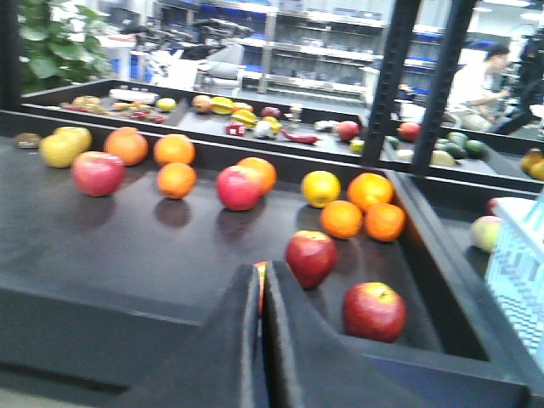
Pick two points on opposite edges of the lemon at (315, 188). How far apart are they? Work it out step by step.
Real size ≈ 8.1 cm
Opposite edges: (304, 196), (336, 177)
Size in pixels = √((336 - 304)² + (196 - 177)²) = 37 px
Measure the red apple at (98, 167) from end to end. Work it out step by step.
Real size ≈ 8.8 cm
Opposite edges: (98, 151), (98, 195)
Size in pixels = 195 - 151 = 44 px
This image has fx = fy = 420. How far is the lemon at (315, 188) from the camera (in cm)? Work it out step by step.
Depth = focal length · real size / size in pixels = 420 · 8.1 / 37 = 91.9 cm
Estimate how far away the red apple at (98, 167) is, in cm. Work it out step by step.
Depth = focal length · real size / size in pixels = 420 · 8.8 / 44 = 84.0 cm
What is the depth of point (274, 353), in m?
0.100
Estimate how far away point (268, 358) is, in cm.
12.5
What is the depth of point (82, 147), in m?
1.041
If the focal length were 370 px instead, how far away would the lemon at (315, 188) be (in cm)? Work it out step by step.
Depth = focal length · real size / size in pixels = 370 · 8.1 / 37 = 81.0 cm
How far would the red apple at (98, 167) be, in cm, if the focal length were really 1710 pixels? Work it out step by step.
Depth = focal length · real size / size in pixels = 1710 · 8.8 / 44 = 342.0 cm
